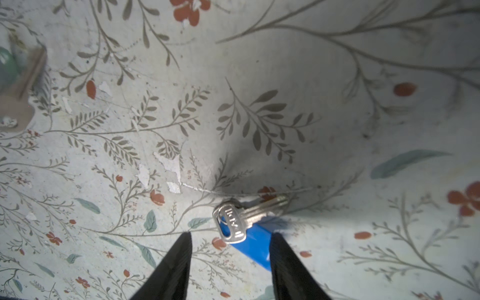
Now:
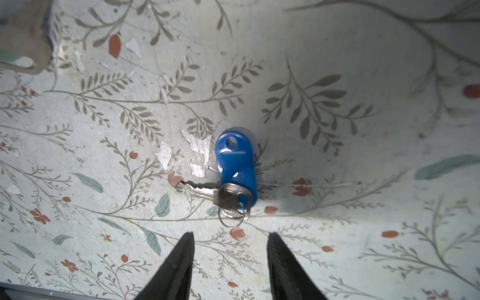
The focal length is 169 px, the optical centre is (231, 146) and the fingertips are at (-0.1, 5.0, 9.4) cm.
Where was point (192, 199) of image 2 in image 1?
[173, 214]
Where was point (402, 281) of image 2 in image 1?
[388, 284]
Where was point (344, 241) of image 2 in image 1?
[320, 245]
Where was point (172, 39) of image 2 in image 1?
[133, 78]
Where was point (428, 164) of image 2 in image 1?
[380, 163]
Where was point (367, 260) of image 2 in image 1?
[346, 263]
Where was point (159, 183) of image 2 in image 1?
[143, 201]
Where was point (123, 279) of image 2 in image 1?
[128, 293]
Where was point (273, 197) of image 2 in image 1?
[244, 207]
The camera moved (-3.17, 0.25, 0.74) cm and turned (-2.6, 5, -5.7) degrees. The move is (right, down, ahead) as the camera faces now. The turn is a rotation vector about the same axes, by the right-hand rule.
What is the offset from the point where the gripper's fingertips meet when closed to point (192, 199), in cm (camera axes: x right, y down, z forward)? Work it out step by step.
Match in image 1: (173, 214)
Lens distortion: small
With the camera's turn undone = (173, 214) rotated by (2.6, -5, 5.7) degrees = (151, 201)
Shift in x = 151 - 192 = -41 px
Pixels from centre = 151 - 231 = -80 px
Depth = (focal length * move right - pixels from centre * move ahead) / shift = (169 * (-3.17) - (-80) * 0.74) / (-41) = (-535.73 - (-59.2)) / (-41) = -476.53 / (-41) = 11.6 cm
Right of the camera = (x - centre x) * depth / focal length = (192 - 231) * 11.6 / 169 = -2.7 cm
Down from the camera = (y - centre y) * depth / focal length = (199 - 146) * 11.6 / 169 = 3.6 cm
Offset = (right, down, depth) - fingertips = (-2.7, 3.6, 11.6) - (-0.1, 5.0, 9.4) = (-2.6, -1.4, 2.2) cm
Between the fingers? no
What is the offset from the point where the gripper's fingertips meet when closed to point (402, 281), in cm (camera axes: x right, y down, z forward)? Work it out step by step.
Match in image 1: (388, 284)
Lens distortion: small
With the camera's turn undone = (388, 284) rotated by (2.6, -5, 5.7) degrees = (346, 276)
Shift in x = 346 - 402 = -56 px
Pixels from centre = 346 - 231 = 115 px
Depth = (focal length * move right - pixels from centre * move ahead) / shift = (169 * (-3.17) - 115 * 0.74) / (-56) = (-535.73 - 85.1) / (-56) = -620.83 / (-56) = 11.1 cm
Right of the camera: about 11.3 cm
Down from the camera: about 8.4 cm
Offset = (right, down, depth) - fingertips = (11.3, 8.4, 11.1) - (-0.1, 5.0, 9.4) = (11.4, 3.4, 1.7) cm
Between the fingers? no
